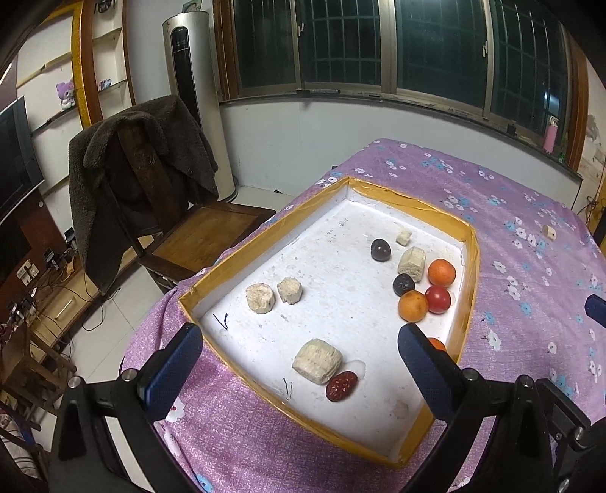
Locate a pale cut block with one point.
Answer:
(317,361)

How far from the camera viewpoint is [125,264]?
1256 mm

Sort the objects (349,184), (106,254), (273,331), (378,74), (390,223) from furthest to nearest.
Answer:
(378,74) → (106,254) → (349,184) → (390,223) → (273,331)

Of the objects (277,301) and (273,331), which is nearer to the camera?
(273,331)

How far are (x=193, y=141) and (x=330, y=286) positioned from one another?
83.0 cm

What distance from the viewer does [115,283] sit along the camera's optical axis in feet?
4.04

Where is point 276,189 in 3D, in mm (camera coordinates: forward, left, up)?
(1866, 200, 551)

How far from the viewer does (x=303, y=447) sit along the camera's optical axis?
12.6 centimetres

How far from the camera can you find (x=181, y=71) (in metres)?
1.04

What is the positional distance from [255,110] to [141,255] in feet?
4.40

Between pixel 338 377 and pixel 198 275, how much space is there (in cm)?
19.7

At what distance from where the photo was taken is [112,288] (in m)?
1.20

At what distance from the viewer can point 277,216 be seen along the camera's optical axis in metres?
0.34

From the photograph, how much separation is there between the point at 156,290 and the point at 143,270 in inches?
9.96

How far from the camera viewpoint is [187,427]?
0.13 metres

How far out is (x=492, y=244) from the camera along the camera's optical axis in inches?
10.91

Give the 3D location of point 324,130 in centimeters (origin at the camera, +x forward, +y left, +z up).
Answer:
(132.9, -15.1, 80.1)

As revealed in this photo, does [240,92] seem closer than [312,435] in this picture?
No
